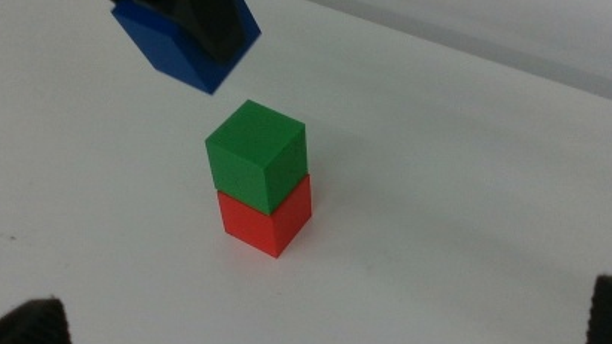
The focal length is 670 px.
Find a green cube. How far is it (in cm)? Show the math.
Pixel: (256, 143)
Opposite edges: (213, 133), (302, 177)
Size in the image = √((302 − 213)² + (177 − 133)²) = 99 px
Actual size ≈ 7.2 cm
Depth = focal length × actual size ÷ size in the image = 670 × 7.2 ÷ 99 = 48.7 cm
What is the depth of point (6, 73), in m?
0.661
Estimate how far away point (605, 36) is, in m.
0.654
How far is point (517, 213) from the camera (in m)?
0.535
